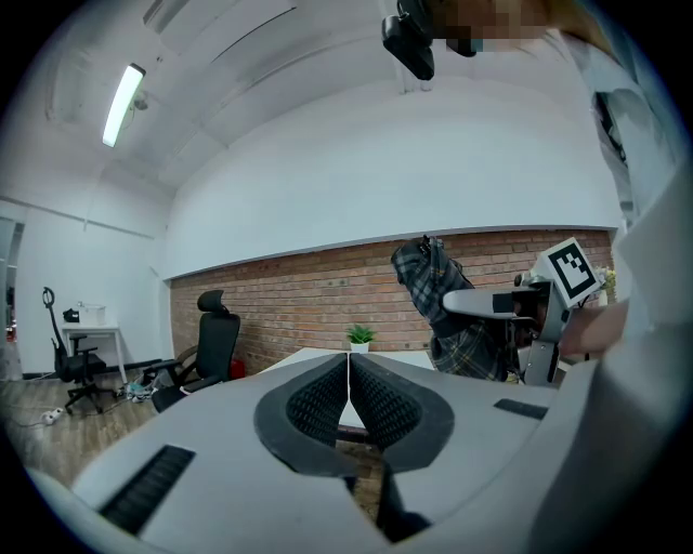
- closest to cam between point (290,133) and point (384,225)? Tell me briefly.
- Should be point (384,225).
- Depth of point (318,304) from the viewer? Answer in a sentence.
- It's 111.2 cm away.
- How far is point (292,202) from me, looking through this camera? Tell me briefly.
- Around 109.6 cm.
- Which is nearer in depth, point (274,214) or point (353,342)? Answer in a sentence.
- Point (353,342) sits closer.
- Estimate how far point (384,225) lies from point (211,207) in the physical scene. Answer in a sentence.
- It comes to 186.9 cm.
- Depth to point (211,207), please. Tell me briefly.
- Depth: 144.0 cm.
